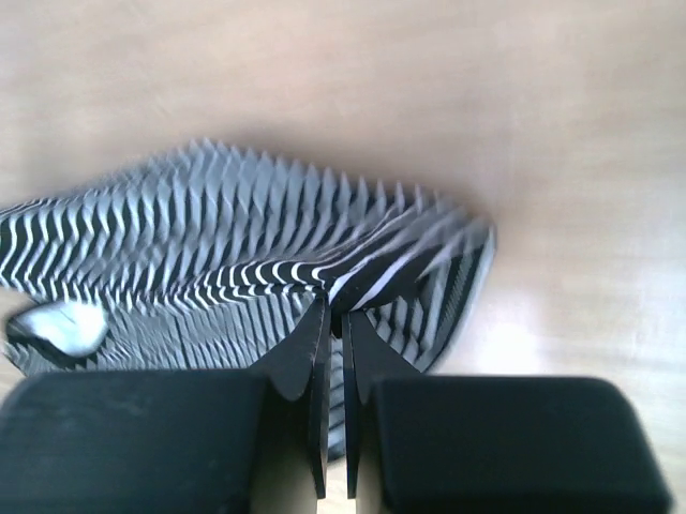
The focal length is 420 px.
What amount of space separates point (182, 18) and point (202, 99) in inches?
2.46

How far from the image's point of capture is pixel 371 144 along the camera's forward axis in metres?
0.263

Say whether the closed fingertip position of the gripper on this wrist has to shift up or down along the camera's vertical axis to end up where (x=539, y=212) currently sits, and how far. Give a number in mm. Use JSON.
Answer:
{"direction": "up", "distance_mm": 42}

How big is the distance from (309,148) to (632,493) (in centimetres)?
27.3

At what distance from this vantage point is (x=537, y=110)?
0.219 metres

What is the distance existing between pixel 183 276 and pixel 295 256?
117mm

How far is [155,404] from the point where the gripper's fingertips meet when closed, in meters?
0.117

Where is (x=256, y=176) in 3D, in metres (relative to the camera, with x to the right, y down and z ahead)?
(-0.062, -0.057, 0.295)

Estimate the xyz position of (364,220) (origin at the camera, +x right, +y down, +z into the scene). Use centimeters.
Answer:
(1.3, -2.3, 26.0)

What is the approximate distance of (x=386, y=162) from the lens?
0.260 m

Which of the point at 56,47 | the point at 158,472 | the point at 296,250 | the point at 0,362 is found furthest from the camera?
the point at 0,362

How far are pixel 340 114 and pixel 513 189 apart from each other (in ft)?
0.384

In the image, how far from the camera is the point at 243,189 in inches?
11.81

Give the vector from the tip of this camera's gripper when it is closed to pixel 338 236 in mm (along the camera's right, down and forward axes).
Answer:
(-1, -31, 116)

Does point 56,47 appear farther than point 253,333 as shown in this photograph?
Yes

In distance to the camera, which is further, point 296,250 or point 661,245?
point 296,250

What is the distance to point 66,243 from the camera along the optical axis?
385mm

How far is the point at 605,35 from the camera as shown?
7.94 inches

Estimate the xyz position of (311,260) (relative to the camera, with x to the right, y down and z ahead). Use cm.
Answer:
(-2.1, 0.3, 26.0)

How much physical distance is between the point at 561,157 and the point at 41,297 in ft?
1.561

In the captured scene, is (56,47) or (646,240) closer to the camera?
(646,240)

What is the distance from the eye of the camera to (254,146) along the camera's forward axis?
302 mm

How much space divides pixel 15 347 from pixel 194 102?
1.175ft

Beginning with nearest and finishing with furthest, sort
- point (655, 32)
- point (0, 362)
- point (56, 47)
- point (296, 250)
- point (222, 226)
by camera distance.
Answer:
point (655, 32) → point (296, 250) → point (222, 226) → point (56, 47) → point (0, 362)

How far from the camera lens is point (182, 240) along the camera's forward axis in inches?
13.05

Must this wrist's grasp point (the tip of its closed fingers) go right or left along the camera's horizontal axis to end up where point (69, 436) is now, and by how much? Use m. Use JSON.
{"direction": "left", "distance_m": 0.018}

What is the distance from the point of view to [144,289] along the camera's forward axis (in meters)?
0.360
